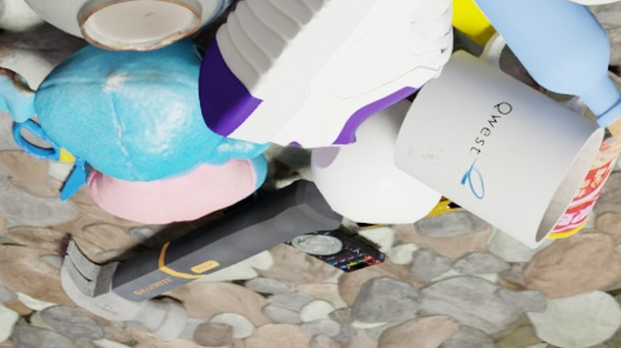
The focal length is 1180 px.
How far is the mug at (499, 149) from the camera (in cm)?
70.8
